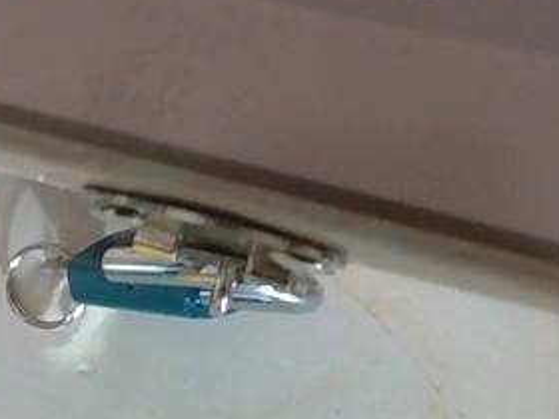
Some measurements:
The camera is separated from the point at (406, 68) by 2.3 inches.
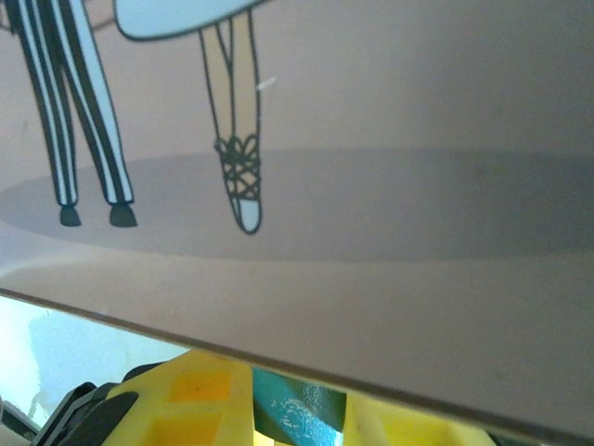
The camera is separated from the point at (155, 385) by 2.6 inches.
